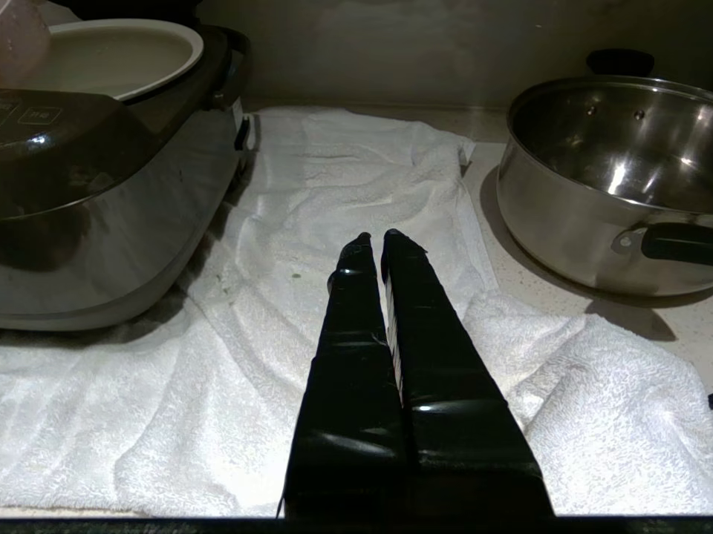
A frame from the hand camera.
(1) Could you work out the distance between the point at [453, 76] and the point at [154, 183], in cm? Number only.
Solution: 46.8
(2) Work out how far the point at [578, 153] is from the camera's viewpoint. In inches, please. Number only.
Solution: 22.4
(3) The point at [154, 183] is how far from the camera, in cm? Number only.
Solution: 34.7
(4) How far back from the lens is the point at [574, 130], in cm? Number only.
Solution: 56.2
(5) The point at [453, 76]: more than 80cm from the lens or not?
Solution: no
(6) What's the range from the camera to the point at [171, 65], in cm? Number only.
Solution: 50.4
